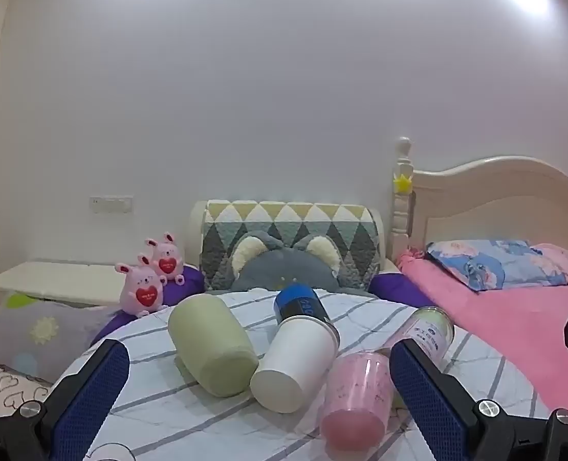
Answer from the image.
**Question:** How far would I have to move to get from the spot at [241, 436] to the pink cup seen at [356, 399] in a straight line (cm)?
**Answer:** 10.3

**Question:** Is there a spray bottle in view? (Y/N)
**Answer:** N.

**Question:** Where in the image can you see the white cup?
**Answer:** [294, 366]

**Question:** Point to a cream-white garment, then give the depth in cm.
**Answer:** Not visible.

**Question:** How far off is the grey cat cushion from whoever took this picture (cm)?
**Answer:** 100.0

